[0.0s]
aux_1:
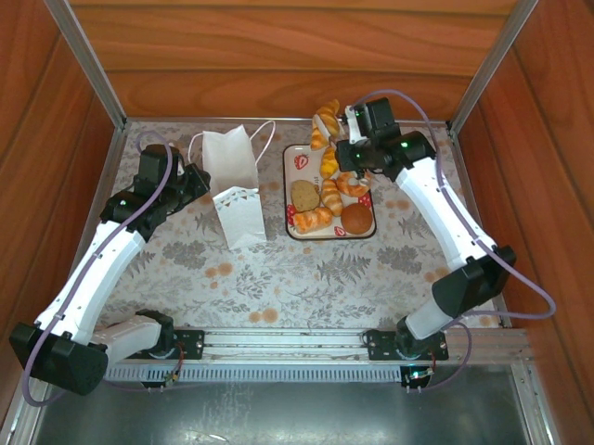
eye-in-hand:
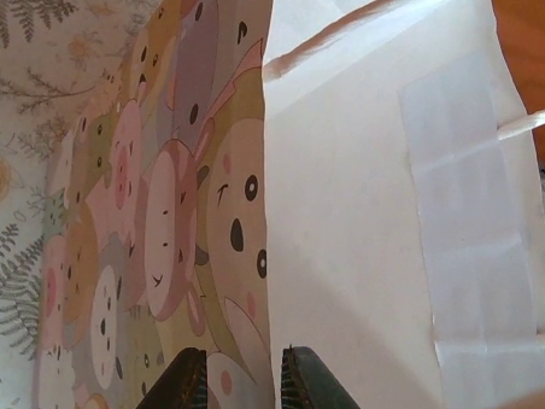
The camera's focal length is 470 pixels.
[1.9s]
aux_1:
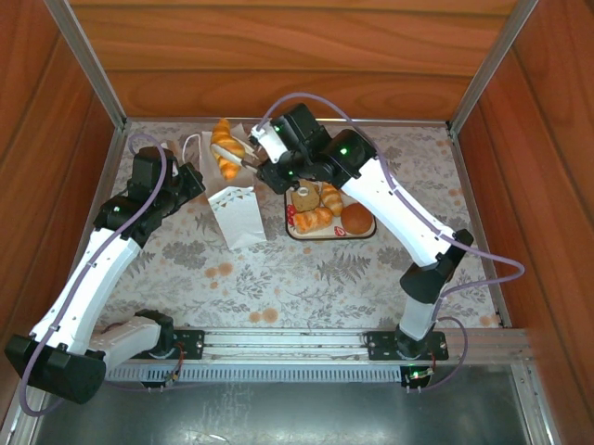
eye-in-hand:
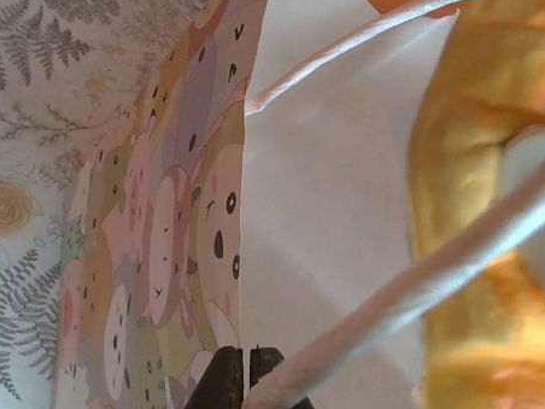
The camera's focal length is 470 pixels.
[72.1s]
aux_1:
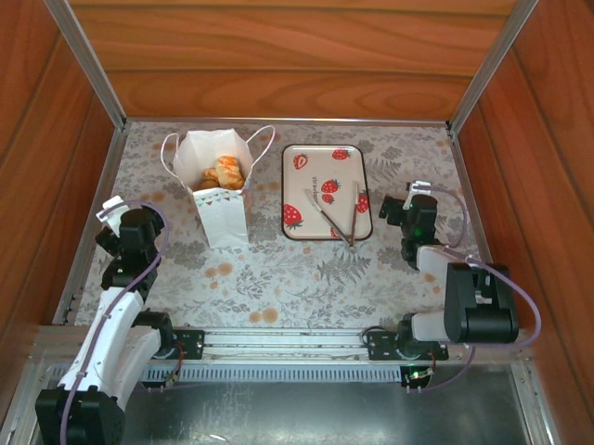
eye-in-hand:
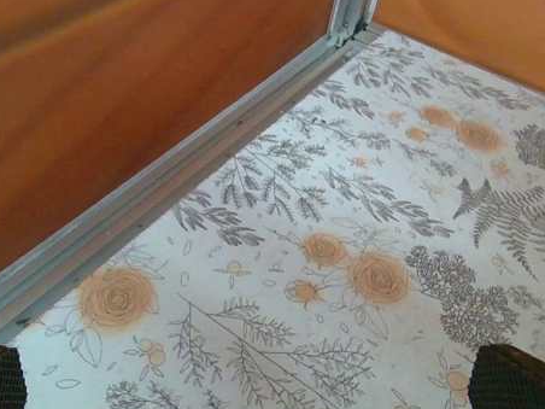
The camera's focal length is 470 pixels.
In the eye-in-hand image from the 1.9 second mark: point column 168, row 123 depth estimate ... 7.4in
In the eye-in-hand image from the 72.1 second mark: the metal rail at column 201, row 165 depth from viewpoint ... 14.8in
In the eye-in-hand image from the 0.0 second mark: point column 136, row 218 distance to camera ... 6.8in
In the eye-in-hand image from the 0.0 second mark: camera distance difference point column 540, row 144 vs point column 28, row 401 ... 21.1in
